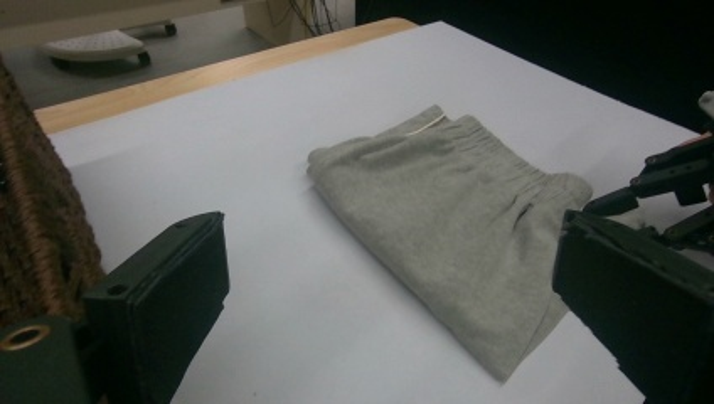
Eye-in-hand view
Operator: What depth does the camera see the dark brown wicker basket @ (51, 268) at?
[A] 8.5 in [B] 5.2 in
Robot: [B] 5.2 in
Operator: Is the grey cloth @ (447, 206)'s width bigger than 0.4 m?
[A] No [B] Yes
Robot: [A] No
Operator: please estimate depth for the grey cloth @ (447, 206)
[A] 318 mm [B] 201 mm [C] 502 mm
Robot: [A] 318 mm
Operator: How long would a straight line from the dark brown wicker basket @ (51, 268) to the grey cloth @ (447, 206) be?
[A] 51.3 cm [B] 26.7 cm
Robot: [B] 26.7 cm
